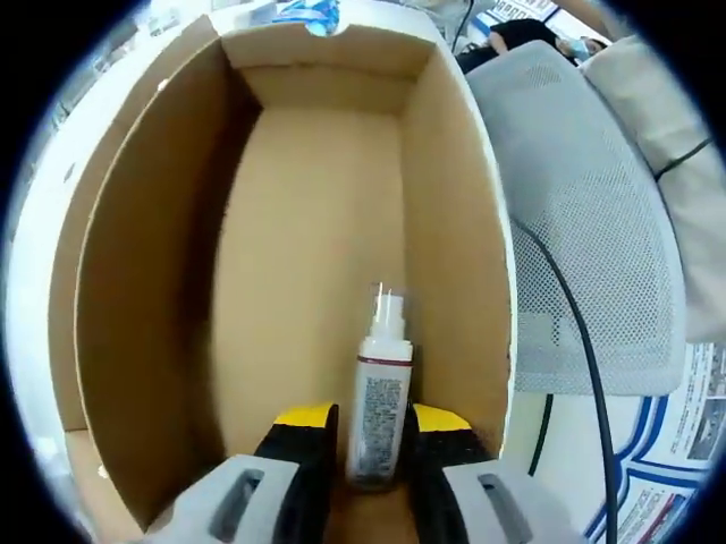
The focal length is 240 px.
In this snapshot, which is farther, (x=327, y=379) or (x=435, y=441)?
(x=327, y=379)

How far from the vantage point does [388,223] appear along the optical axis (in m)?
0.16

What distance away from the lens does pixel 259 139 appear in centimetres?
14.1

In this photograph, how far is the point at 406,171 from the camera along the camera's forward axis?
15.7cm

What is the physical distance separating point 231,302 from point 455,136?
15.4 cm

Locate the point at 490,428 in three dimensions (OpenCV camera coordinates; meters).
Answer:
(0.042, 0.048, 0.068)

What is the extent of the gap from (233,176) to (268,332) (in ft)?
0.38

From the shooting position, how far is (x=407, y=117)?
0.500ft

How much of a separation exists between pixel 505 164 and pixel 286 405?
0.33 m

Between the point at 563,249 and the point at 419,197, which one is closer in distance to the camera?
the point at 419,197

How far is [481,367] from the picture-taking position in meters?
0.08

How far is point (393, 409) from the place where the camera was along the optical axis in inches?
4.49

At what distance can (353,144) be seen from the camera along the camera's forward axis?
15.9 cm

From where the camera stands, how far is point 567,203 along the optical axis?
17.0 cm

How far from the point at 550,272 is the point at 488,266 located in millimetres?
164

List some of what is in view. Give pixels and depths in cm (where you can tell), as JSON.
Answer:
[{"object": "grey mesh chair", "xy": [590, 204]}, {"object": "small white spray bottle", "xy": [382, 373], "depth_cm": 11.5}, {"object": "open brown cardboard shoe box", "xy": [306, 228], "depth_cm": 14.4}]

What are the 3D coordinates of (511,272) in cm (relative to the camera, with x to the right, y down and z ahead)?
(4.5, -0.7, 6.9)

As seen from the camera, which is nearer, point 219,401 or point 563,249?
point 219,401
